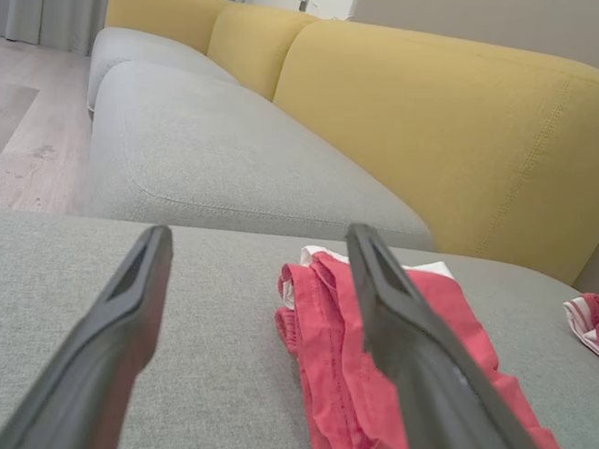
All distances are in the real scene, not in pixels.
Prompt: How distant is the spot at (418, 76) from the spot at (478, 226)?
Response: around 0.368 meters

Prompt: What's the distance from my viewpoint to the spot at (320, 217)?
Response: around 0.678 meters

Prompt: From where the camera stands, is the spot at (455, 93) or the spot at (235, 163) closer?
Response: the spot at (235, 163)

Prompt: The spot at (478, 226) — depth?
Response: around 0.809 meters

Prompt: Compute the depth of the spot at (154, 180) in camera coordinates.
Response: around 0.599 meters

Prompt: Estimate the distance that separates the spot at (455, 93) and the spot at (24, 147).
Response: around 1.270 meters

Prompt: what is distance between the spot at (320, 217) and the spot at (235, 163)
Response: around 0.159 meters

